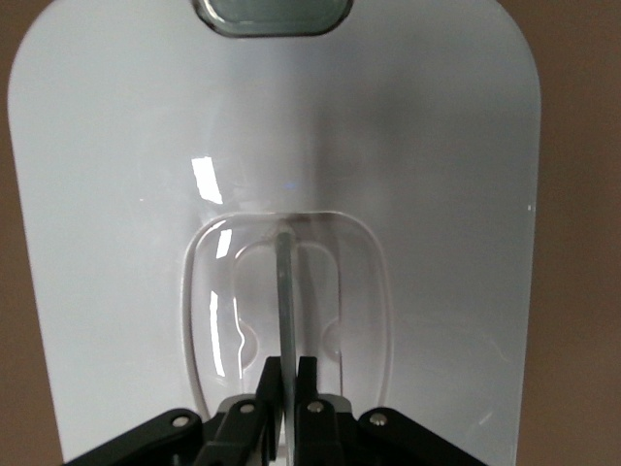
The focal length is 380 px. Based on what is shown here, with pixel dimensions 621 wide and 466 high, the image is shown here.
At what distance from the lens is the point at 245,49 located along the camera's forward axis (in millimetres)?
193

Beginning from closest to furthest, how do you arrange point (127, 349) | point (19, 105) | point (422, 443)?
point (422, 443) → point (19, 105) → point (127, 349)

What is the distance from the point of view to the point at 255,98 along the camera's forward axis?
19.8 centimetres

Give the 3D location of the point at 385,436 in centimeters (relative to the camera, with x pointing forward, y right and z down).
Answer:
(10.2, 2.0, 5.4)

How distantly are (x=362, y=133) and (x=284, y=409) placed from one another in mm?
141

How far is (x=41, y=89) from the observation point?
0.635ft

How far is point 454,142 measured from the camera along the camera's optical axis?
0.207 m

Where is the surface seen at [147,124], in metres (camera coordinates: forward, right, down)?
(0.203, -0.090, -0.061)

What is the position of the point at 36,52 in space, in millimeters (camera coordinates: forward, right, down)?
(191, -142, -94)

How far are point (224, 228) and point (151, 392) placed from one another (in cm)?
11.0

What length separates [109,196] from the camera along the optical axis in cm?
20.8

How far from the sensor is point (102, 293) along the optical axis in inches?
8.52

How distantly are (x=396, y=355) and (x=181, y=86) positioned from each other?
0.195 m

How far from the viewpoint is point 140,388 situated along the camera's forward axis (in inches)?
8.85

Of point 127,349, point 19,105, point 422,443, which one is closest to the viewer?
point 422,443

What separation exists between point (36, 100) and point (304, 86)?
14.0cm

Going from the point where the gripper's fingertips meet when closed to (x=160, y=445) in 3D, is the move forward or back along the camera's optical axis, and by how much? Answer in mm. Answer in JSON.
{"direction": "back", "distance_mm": 64}

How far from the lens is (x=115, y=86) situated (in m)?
0.196

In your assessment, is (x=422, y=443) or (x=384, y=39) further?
(x=384, y=39)

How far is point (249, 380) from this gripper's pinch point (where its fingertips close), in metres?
0.068

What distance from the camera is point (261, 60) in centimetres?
19.4

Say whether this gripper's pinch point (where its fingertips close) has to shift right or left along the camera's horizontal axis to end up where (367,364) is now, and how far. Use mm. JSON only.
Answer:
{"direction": "right", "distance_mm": 43}

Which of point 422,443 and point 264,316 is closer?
point 422,443

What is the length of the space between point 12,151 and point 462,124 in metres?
0.260

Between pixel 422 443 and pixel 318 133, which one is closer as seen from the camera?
pixel 422 443

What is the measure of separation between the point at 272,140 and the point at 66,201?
11.9 centimetres

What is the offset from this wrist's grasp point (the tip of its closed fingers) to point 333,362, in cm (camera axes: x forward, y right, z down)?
(6.0, 2.2, 1.3)
